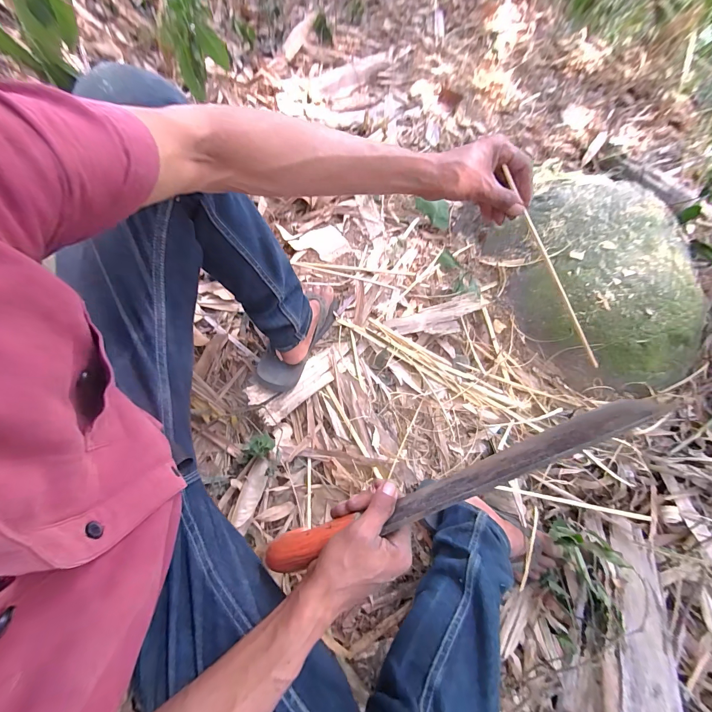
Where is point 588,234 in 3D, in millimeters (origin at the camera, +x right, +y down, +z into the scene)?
(447, -233, 629)

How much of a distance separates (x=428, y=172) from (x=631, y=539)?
66.0 cm

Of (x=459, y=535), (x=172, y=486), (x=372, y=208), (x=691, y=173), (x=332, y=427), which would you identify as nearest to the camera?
(x=172, y=486)

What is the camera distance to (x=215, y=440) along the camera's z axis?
592 millimetres

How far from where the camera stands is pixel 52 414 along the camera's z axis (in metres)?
0.173

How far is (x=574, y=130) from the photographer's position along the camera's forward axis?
4.384 feet

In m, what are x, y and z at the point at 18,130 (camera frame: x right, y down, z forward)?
(-0.172, -0.115, 0.166)

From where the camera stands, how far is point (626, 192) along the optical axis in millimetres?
654

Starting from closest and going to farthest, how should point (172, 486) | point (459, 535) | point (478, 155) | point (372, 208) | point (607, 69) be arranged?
1. point (172, 486)
2. point (478, 155)
3. point (459, 535)
4. point (372, 208)
5. point (607, 69)

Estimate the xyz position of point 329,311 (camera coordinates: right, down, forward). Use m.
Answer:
(-0.056, -0.096, 0.703)

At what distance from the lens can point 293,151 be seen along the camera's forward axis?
0.298 metres

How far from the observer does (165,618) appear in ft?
1.003

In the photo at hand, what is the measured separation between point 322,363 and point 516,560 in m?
0.469

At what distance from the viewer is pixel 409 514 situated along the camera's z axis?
282 mm

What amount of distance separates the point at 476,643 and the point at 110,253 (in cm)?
54.5

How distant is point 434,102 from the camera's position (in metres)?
1.229

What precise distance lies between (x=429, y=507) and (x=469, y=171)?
0.332 metres

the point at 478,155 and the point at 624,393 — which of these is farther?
the point at 624,393

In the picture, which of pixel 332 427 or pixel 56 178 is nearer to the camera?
pixel 56 178

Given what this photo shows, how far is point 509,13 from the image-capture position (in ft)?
4.644

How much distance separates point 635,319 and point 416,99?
3.643ft

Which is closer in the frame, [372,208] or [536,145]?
[372,208]

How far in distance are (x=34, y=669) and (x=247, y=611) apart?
0.196m
